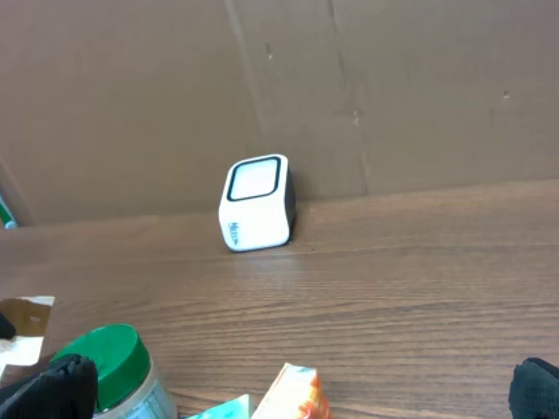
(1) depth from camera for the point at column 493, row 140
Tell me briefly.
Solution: The camera is 55.7 cm from the point at column 493, row 140.
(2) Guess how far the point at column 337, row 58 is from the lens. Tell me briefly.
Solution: Somewhere near 58.5 cm.
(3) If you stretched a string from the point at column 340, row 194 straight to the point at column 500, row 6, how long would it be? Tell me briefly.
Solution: Close to 32.5 cm.
